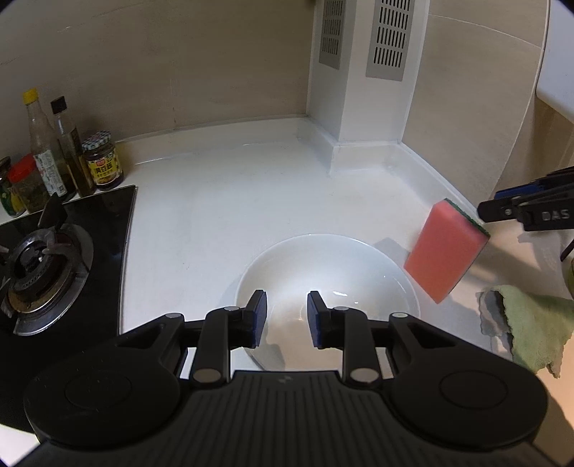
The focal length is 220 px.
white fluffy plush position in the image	not in frame
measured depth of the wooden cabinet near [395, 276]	can't see any wooden cabinet
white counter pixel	[222, 216]
